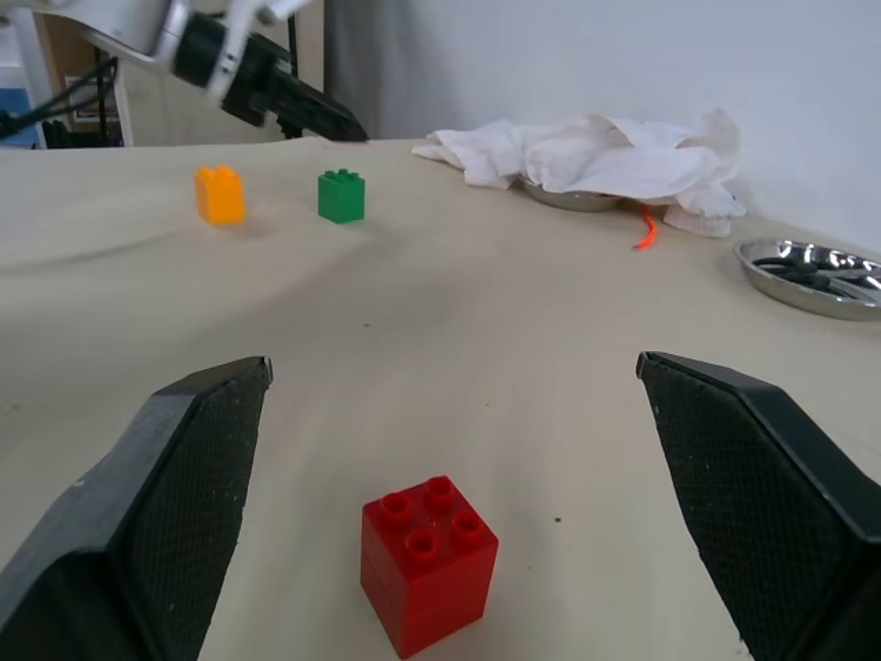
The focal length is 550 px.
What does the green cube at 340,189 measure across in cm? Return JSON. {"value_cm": 4.4}
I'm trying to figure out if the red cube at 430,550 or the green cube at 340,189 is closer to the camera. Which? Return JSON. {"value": "red cube"}
